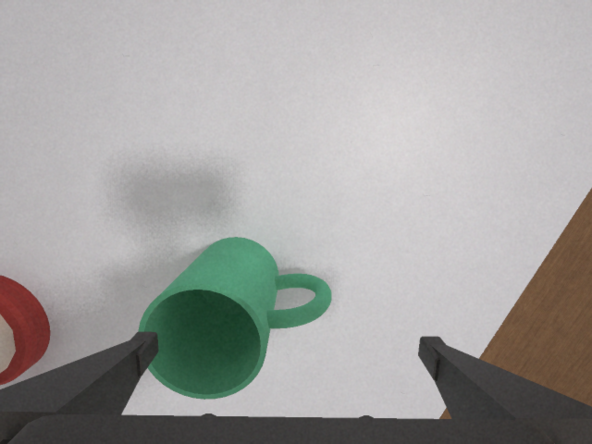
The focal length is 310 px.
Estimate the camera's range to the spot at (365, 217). ~23.0 cm
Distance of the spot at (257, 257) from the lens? ~21.0 cm
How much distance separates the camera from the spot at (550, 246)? ~23.2 cm
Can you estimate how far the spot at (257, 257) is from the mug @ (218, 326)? ~6.1 cm
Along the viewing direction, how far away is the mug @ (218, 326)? ~22.4 cm
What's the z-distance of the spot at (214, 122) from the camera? ~21.7 cm
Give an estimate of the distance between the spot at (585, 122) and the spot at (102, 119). ~33.5 cm
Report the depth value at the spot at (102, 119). ~21.9 cm
